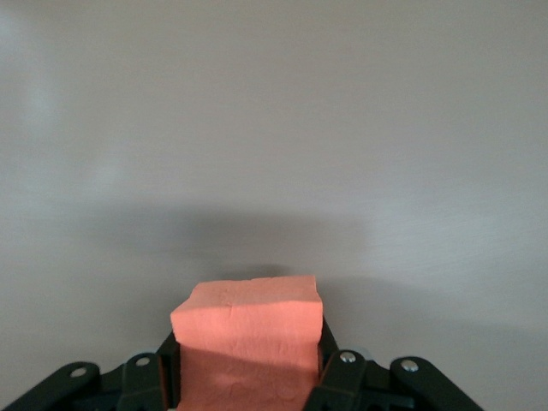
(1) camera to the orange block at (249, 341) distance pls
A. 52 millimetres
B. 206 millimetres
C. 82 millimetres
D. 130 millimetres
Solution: D.
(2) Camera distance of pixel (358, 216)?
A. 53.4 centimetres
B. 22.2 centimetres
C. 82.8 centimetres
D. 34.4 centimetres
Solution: B.
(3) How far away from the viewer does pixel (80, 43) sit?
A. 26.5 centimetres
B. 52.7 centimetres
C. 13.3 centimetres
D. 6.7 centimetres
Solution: A.
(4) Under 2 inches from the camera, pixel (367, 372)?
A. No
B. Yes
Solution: A.
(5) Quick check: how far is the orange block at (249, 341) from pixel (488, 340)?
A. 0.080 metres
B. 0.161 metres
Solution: B.
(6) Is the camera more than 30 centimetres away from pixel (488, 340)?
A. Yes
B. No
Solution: B.
